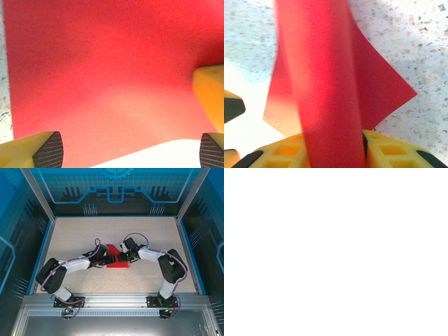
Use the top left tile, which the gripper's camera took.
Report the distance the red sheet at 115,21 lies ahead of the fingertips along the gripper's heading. Approximately 2.4 inches
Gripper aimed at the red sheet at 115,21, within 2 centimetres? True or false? False
